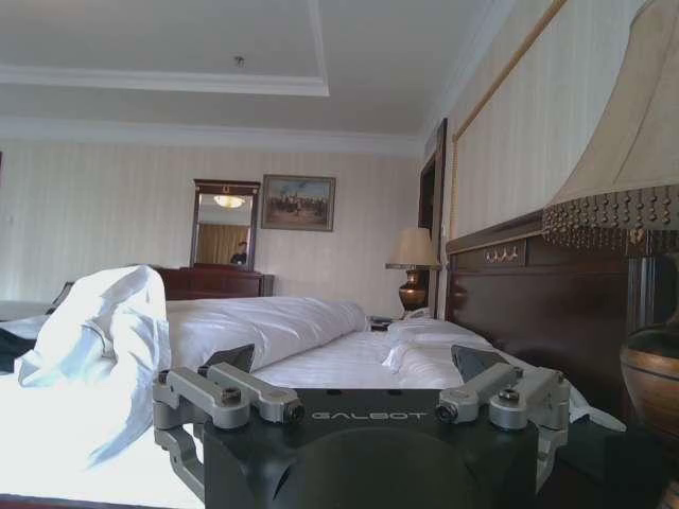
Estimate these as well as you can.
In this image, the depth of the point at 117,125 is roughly 463.4 centimeters.
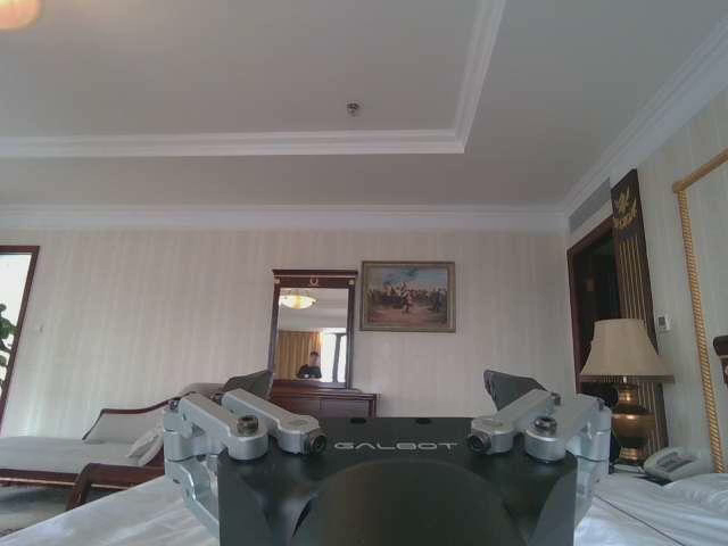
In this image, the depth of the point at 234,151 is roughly 309.0 centimeters.
